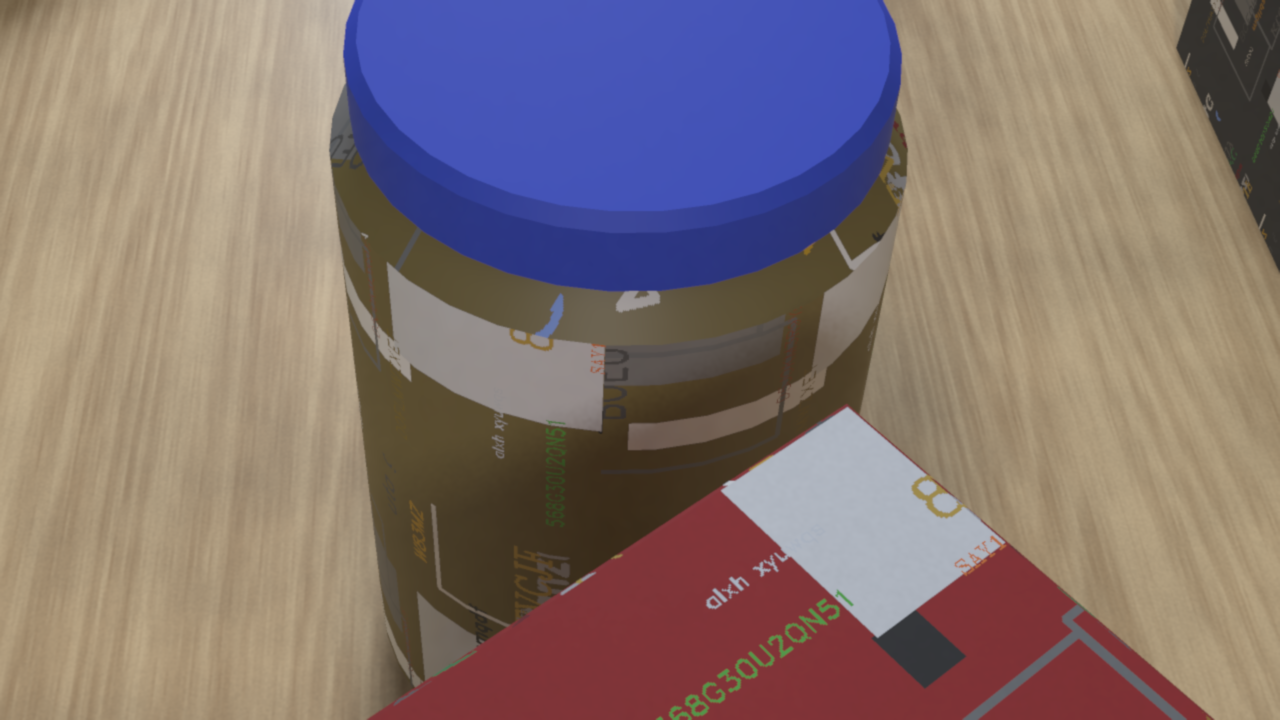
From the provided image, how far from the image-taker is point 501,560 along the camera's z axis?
29.1 centimetres

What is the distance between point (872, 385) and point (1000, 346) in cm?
3.4

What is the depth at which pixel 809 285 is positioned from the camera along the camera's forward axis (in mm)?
255

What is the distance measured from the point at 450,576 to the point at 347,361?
0.12 meters

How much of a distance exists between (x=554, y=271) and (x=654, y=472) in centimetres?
4.1

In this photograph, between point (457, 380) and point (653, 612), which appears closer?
point (653, 612)

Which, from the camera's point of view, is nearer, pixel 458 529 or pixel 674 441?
pixel 674 441

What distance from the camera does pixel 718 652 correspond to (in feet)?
0.54

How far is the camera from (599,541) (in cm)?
28.1

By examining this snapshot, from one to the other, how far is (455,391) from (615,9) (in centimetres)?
6.1

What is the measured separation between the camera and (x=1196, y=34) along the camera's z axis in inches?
19.09

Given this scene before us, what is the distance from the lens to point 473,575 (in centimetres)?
29.8

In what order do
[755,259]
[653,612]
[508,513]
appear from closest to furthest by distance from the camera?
[653,612] < [755,259] < [508,513]

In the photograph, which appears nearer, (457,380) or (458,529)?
(457,380)

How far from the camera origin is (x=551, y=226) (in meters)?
0.24

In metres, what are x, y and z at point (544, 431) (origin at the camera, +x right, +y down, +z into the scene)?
(-0.014, 0.010, 0.263)

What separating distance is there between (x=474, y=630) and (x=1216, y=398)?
0.639 ft

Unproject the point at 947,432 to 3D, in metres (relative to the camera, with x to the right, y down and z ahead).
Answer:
(0.069, 0.016, 0.405)

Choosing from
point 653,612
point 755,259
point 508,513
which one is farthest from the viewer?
point 508,513

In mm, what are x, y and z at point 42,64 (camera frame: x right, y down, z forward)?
(-157, -78, 477)

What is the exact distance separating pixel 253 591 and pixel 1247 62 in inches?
10.82

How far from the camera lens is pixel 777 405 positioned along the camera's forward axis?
26.8cm

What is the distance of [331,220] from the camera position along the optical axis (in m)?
0.44
